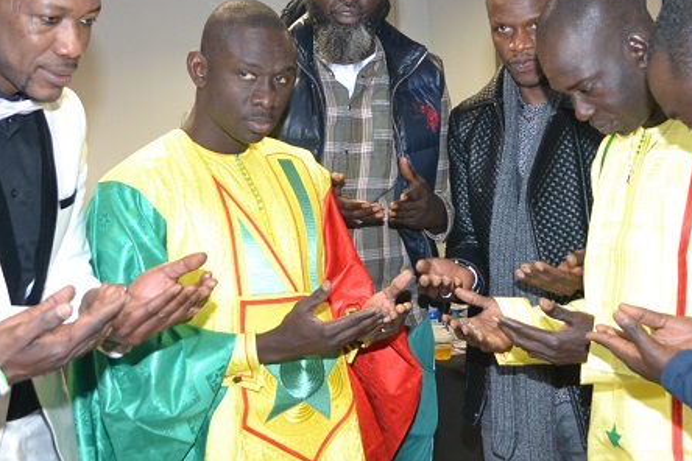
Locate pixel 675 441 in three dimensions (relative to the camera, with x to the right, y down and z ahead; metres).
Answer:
(0.63, 0.41, 2.19)

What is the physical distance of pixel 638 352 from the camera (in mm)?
1832

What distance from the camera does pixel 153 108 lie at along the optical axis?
376 inches

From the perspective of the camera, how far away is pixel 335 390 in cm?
252

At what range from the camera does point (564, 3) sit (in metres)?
2.32

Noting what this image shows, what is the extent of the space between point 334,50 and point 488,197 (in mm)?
639

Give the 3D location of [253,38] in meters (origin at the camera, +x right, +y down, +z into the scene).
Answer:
(-0.21, -0.43, 2.48)

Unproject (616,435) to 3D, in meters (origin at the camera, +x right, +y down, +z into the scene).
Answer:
(0.55, 0.41, 2.30)

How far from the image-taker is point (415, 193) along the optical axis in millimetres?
3041

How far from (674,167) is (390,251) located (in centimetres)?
103

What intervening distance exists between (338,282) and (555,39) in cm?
79

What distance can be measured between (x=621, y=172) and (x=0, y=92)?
49.9 inches

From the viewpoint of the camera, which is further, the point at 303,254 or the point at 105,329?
the point at 303,254

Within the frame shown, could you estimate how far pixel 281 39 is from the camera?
2.52 meters

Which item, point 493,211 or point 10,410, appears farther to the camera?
point 493,211

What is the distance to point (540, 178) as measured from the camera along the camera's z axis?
2.78m

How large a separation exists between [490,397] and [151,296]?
122 cm

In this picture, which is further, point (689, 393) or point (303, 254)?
point (303, 254)

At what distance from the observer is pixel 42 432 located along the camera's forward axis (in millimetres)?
2049

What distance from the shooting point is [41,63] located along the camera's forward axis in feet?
6.64

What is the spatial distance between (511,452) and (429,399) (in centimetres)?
31

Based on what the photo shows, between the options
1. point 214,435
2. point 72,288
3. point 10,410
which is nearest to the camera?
point 72,288

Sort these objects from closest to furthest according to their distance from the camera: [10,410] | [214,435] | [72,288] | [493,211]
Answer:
[72,288], [10,410], [214,435], [493,211]
